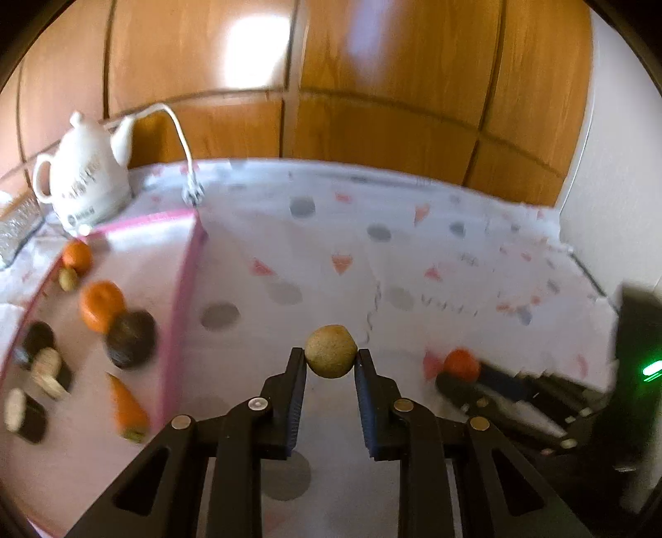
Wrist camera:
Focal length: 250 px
Suppose the fingers open to 11 mm. Is the small yellowish ball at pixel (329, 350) too wide to slip between them? Yes or no?
Answer:
yes
For a robot that picked up the dark round fruit at pixel (132, 335), which way would it carry it to reach the small yellowish ball, left or right in the frame?
Answer:
right
The small yellowish ball is fixed in place; which horizontal direction should the carrot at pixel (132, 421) be shifted to reach it?
Answer:
right
The carrot is the goal: which vertical direction on screen gets the dark round fruit at pixel (132, 335) there?
Answer:
down
